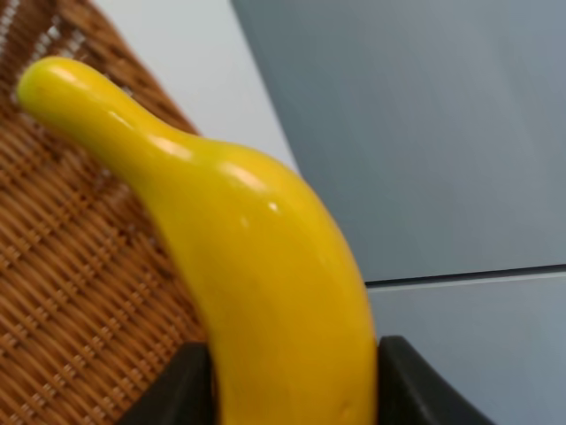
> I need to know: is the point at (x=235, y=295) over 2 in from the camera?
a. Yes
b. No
a
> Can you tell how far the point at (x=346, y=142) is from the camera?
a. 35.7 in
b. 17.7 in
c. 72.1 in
b
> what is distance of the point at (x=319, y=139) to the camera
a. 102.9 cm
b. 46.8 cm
b
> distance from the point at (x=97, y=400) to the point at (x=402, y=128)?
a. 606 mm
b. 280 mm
b
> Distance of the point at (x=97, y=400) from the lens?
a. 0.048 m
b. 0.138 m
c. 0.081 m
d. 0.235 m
d
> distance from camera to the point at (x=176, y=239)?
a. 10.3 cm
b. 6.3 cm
a
